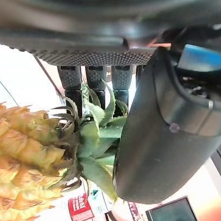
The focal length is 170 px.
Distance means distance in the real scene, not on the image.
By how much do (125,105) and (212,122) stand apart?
0.073 m

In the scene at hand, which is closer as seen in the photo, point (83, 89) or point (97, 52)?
point (97, 52)

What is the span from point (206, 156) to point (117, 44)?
2.27 inches

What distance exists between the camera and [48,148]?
0.365 feet

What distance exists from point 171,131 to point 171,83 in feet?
0.059

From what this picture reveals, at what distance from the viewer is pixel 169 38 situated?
5.6 cm

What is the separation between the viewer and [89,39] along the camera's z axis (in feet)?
0.195

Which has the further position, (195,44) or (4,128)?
(4,128)

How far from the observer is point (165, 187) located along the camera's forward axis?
0.271 feet

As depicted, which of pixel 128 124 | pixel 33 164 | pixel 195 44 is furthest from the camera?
pixel 33 164

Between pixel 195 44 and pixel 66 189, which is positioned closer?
pixel 195 44

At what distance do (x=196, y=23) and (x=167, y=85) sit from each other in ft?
0.064

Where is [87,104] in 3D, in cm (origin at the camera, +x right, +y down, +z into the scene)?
(-1.7, -0.4, 11.9)

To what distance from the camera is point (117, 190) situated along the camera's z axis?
0.093 meters

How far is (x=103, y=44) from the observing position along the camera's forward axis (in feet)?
0.206

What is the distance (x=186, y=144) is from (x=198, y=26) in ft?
0.131

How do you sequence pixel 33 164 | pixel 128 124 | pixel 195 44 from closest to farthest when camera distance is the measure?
pixel 195 44 < pixel 128 124 < pixel 33 164

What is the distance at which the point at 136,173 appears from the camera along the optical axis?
0.264 ft

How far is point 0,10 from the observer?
4.9 cm

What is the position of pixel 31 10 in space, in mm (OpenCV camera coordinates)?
(-23, -29, 50)

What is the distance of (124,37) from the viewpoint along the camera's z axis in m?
0.059

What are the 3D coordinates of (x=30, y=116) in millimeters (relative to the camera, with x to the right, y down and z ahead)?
(-57, 5, 121)

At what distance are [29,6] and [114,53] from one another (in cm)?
3.5
